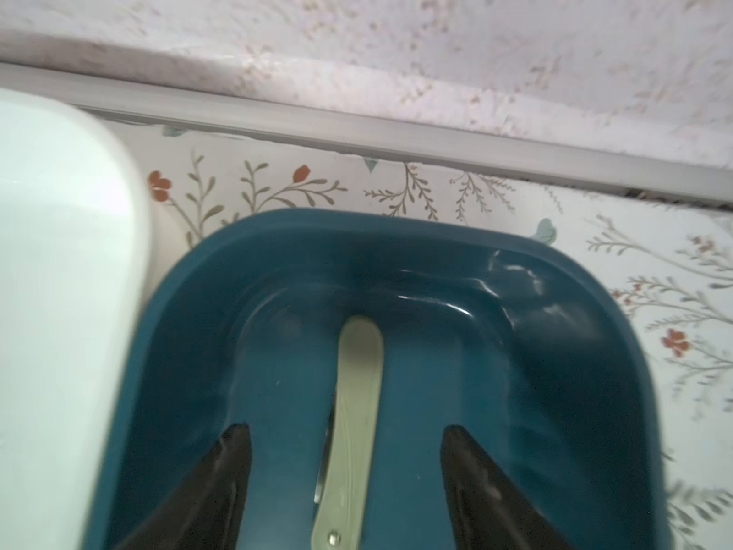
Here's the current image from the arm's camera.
The photo places pixel [537, 200] at a depth of 18.9 cm.
Measured point to point, pixel [537, 200] and pixel [5, 440] are 29.3 cm apart.
From where the picture was taken, pixel [627, 247] is about 19.2 cm away.
